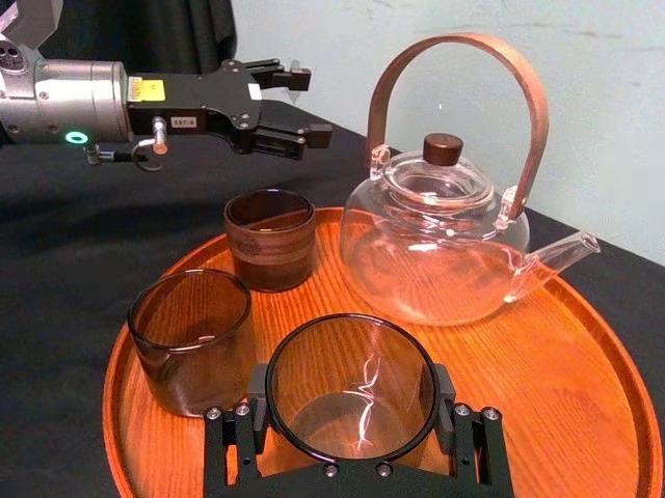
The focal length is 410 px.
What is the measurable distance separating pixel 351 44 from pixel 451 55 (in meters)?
0.193

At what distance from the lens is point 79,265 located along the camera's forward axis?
35.8 cm

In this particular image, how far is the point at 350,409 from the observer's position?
19.9cm

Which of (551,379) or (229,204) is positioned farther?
(229,204)

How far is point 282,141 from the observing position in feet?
1.027

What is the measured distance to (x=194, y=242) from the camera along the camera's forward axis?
0.392 meters

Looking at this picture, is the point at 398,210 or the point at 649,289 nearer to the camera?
the point at 398,210

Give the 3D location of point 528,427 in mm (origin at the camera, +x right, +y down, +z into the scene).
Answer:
(111, 100, 234)

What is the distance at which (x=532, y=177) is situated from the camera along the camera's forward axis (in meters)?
0.250

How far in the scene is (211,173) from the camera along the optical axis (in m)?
0.525

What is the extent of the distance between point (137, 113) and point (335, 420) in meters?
0.253

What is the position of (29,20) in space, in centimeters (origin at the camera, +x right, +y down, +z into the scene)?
(-18.2, -14.0, 24.2)

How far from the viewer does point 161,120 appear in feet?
0.992

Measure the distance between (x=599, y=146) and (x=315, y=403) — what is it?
38.0cm

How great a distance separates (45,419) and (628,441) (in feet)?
1.090

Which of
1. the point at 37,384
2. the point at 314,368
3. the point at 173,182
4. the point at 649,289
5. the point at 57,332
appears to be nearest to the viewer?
the point at 314,368

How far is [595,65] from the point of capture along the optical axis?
1.247 ft
